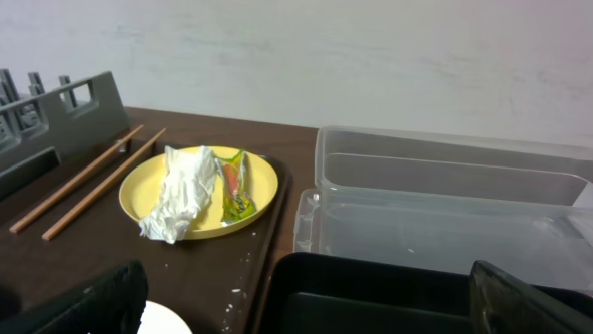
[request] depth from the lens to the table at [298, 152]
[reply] 52 centimeters
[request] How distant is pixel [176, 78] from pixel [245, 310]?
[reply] 48 centimeters
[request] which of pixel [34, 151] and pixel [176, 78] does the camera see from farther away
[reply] pixel [176, 78]
